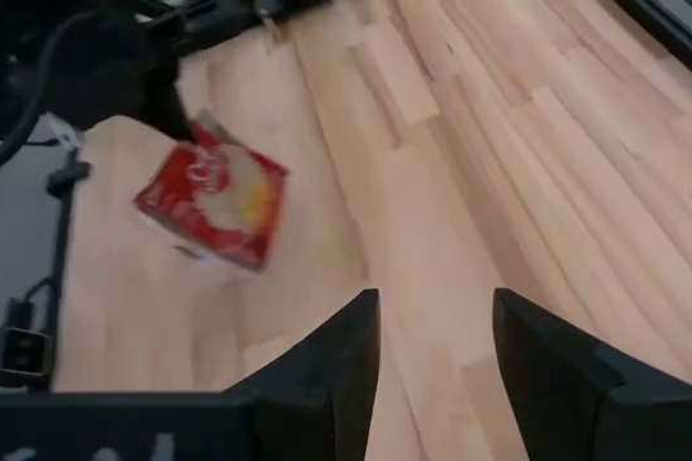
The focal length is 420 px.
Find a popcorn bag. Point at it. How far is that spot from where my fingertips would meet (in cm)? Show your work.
Where the fingertips would meet: at (442, 303), depth ≈ 10.9 cm
Popcorn bag: at (213, 196), depth ≈ 34.6 cm
Forward = object depth − fingertip depth = 34.6 − 10.9 = 23.7 cm
Right of the fingertips ≈ -16.8 cm
Down from the fingertips ≈ -4.9 cm
Total distance = √(forward² + right² + down²) = √(23.7² + (-16.8)² + (-4.9)²) = 29.5 cm
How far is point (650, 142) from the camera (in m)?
0.407
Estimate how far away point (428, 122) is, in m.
0.478
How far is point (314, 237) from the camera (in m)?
0.430
